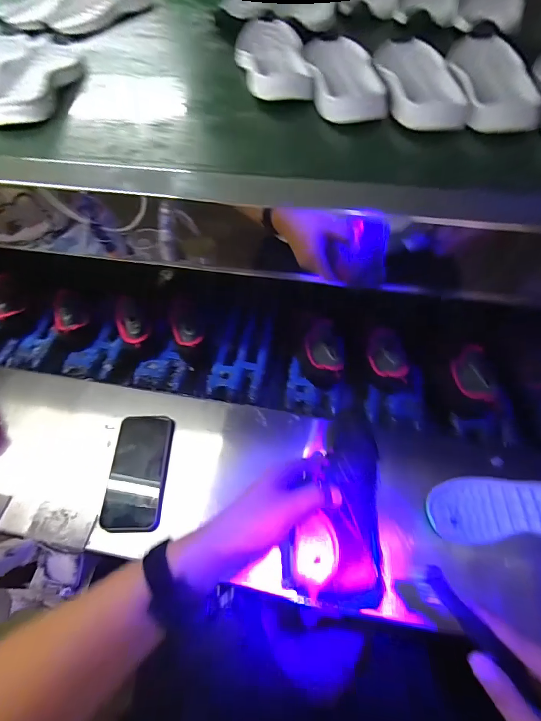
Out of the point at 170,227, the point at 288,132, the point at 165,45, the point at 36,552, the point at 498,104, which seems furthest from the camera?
the point at 170,227

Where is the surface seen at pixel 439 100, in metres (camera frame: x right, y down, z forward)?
(0.177, -0.272, 0.374)

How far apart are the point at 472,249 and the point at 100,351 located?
0.840m

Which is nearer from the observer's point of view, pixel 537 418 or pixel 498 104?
pixel 498 104

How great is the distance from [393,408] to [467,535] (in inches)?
8.39

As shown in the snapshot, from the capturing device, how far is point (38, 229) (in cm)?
93.5

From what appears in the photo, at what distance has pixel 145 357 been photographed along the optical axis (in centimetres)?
68.9

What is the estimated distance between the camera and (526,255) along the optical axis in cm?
75.1

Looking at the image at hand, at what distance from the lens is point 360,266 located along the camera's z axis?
550 mm

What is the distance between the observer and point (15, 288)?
2.311 ft

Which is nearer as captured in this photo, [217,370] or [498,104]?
[498,104]

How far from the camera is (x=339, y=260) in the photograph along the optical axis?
550 mm

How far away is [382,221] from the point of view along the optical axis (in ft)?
1.879

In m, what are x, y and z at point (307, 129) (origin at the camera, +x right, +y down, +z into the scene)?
(0.044, -0.276, 0.426)

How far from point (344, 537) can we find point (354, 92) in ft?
1.507

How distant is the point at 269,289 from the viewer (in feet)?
2.320

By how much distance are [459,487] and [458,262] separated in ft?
1.869

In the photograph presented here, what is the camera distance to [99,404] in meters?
1.218

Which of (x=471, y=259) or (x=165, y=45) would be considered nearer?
(x=165, y=45)

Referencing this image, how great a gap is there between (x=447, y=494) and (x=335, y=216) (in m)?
0.436

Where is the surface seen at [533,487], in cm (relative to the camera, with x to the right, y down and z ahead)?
(36.2, 17.4, 49.2)

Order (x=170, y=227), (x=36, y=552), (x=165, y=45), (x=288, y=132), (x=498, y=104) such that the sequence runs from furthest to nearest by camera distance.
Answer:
(x=170, y=227) > (x=165, y=45) > (x=36, y=552) > (x=288, y=132) > (x=498, y=104)

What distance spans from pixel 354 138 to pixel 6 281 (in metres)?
0.678
